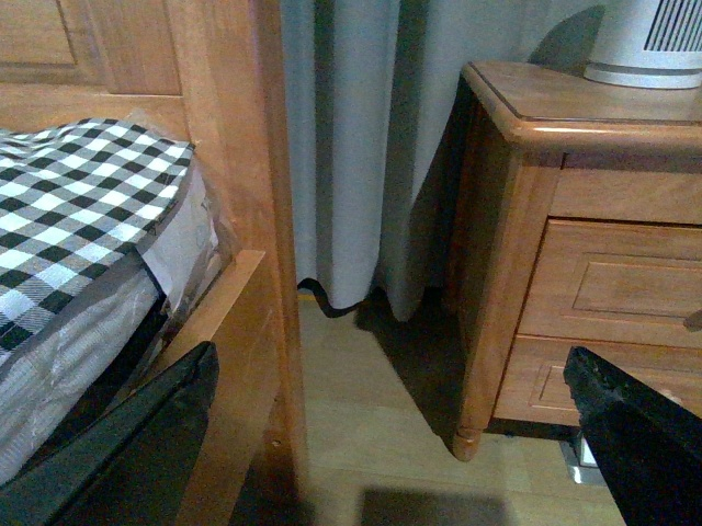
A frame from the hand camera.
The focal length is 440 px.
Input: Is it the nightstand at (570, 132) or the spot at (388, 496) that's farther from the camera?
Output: The spot at (388, 496)
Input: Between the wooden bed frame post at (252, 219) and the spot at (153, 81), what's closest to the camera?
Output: The spot at (153, 81)
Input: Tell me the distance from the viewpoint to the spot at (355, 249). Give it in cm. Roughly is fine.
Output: Approx. 85 cm
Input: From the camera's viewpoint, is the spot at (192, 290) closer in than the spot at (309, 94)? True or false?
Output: True
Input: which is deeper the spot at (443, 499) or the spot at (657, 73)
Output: The spot at (443, 499)
